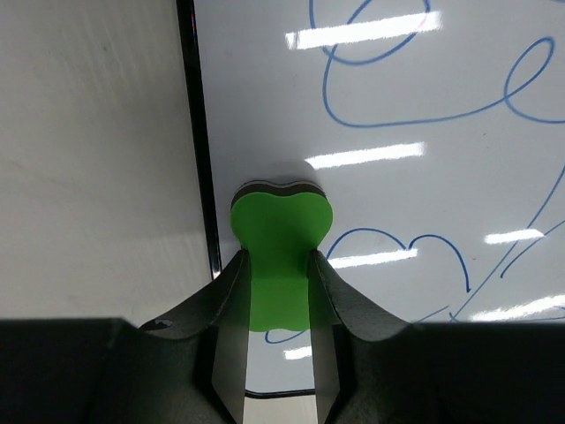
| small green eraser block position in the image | column 280, row 231 |
